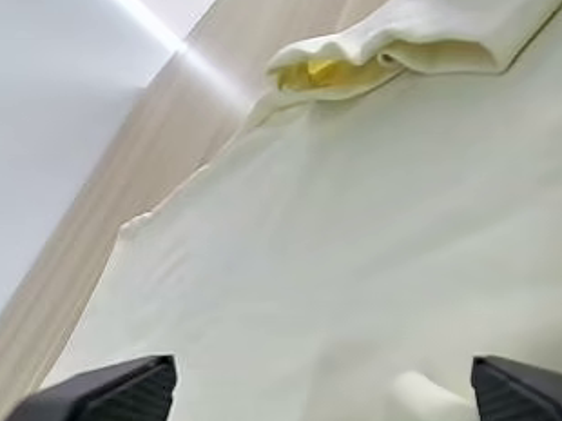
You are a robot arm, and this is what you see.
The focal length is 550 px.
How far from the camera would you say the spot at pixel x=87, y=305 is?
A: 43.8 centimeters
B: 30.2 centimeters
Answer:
A
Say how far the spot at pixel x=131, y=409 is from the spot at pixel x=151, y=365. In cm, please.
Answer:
1.1 centimeters
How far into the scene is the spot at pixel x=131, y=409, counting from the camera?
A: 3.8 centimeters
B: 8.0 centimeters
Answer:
B
